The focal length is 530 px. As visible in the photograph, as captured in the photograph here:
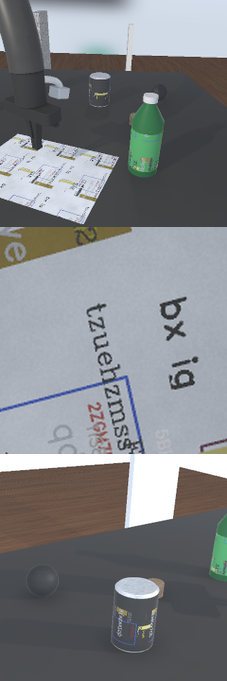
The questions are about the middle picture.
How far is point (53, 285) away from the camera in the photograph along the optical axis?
0.496 feet

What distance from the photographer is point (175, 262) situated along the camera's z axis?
0.516 feet

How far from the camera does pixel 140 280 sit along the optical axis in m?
0.156

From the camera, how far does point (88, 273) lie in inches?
6.02
